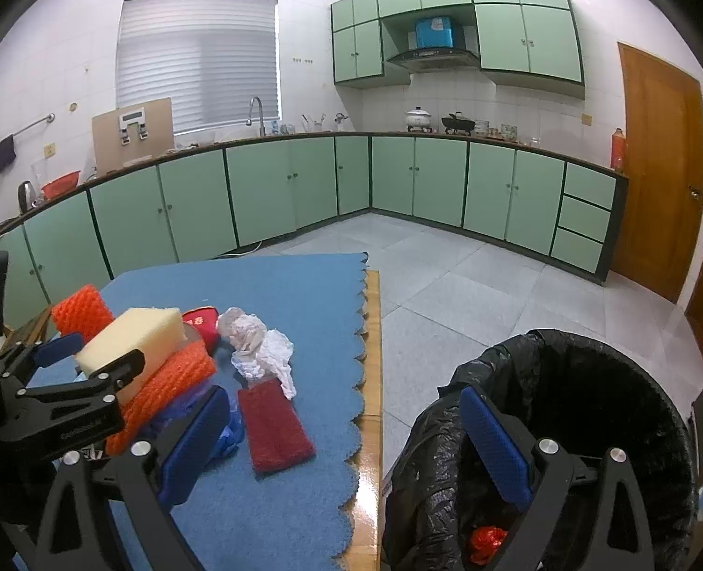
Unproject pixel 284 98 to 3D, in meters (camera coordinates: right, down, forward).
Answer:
(-0.602, -1.735, 2.195)

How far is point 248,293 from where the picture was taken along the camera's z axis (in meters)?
0.394

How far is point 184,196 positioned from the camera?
145.3 cm

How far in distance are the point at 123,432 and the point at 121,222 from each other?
1.608 metres

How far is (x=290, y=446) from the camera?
180 mm

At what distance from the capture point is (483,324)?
1157 mm

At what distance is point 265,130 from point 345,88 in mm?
1139

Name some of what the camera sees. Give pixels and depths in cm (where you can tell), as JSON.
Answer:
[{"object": "orange foam net", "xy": [170, 382]}, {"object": "blue scalloped mat", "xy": [274, 290], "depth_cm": 40.0}, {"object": "black-bagged bin", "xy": [578, 406], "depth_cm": 24.0}, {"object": "red scrap", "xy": [486, 543]}, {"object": "sponge", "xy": [132, 335], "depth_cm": 17.7}, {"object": "red pouch", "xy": [200, 321], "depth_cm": 30.4}]

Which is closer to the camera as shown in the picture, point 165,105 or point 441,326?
point 441,326

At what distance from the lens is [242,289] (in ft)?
1.345

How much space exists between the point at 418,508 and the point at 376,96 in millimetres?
3411

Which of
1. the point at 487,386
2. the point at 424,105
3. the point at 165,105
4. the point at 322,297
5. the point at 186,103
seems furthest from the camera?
the point at 424,105

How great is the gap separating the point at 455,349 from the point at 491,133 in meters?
1.725

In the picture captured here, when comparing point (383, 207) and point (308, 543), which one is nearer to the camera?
point (308, 543)

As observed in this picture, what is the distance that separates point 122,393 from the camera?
150mm

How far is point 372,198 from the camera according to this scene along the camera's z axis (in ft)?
8.802

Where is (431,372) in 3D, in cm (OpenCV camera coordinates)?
(27.6, 29.5, 93.4)

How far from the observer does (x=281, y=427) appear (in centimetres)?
19.5
